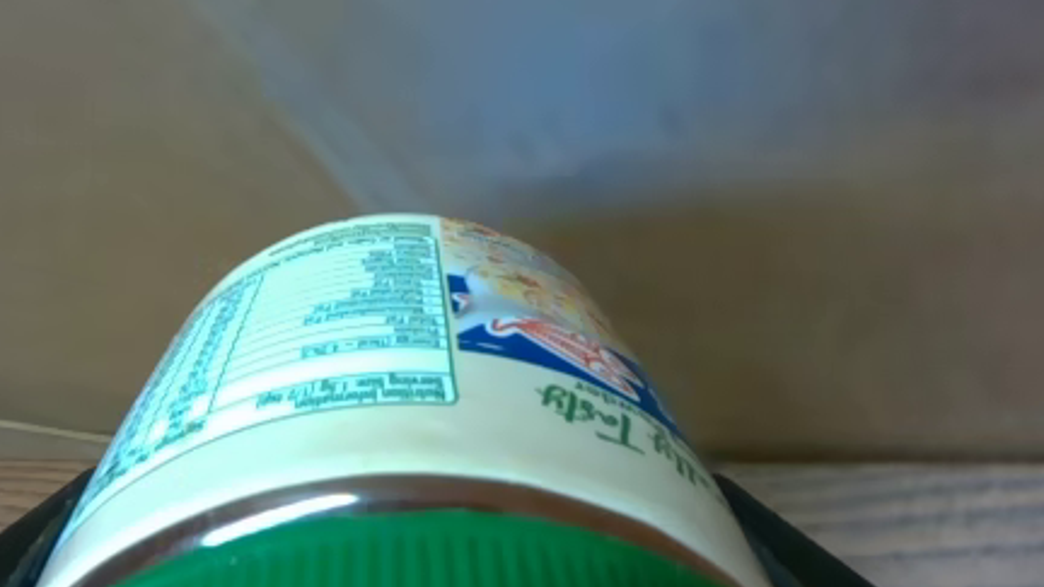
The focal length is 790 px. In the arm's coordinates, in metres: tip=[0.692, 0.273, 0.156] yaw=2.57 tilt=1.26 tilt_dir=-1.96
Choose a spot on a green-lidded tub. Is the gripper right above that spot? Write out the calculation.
Green-lidded tub: at (375, 423)
Going straight down, the gripper lands at: (416, 510)
Gap right in the image ≈ 0.014 m (as if seen from straight overhead; perspective puts the point's pixel left of the landing spot)
Gap up in the image ≈ -0.007 m (as if seen from straight overhead; perspective puts the point's pixel above the landing spot)
Image right, in the arm's axes = (cos(yaw), sin(yaw)) = (cos(2.57), sin(2.57)) = (-0.841, 0.541)
Image up, in the arm's axes = (-sin(yaw), cos(yaw)) = (-0.541, -0.841)
Move = gap right × image right + gap up × image up = 0.014 × (-0.841, 0.541) + (-0.007) × (-0.541, -0.841) = (-0.008, 0.013) m
Goal = tip + move = (0.692, 0.273) + (-0.008, 0.013) = (0.684, 0.286) m
Length of the move = √((-0.008)² + 0.013²) = 0.015 m
Lined up (within 0.02 m)? 0.015 < 0.02, so yes
